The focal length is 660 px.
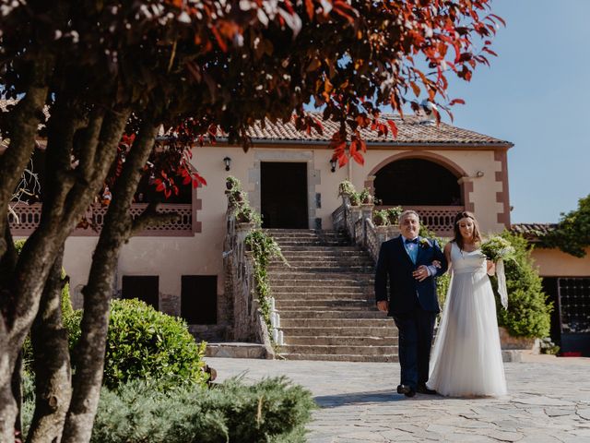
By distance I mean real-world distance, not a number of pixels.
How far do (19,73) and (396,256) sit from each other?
4.30 meters

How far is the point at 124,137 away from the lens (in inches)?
178

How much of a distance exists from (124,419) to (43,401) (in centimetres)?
81

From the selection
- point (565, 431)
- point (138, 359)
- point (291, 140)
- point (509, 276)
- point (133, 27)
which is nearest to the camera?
point (133, 27)

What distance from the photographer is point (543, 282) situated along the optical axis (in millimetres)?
20297

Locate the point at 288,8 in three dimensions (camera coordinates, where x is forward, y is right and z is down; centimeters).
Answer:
(257, -3, -83)

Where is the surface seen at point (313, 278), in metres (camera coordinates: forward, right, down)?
(14.96, 0.43, 1.28)

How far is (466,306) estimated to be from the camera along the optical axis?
675 cm

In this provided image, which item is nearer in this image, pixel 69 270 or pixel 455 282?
pixel 455 282

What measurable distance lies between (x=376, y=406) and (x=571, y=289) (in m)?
16.4

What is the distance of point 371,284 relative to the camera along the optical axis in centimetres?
1466

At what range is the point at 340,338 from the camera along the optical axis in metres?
12.1

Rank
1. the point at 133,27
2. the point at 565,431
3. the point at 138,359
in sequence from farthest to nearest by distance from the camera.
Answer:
the point at 138,359 > the point at 565,431 > the point at 133,27

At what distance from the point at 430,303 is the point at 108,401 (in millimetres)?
3526

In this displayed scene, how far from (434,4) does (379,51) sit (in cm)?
66

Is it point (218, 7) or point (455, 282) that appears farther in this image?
point (455, 282)

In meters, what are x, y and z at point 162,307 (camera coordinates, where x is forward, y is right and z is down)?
(18.25, -3.65, 2.38)

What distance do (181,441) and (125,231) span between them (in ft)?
4.50

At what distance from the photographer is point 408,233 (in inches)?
270

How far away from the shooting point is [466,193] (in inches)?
790

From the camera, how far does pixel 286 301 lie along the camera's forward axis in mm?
13727

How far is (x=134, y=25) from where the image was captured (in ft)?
7.12

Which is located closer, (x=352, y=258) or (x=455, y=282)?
(x=455, y=282)
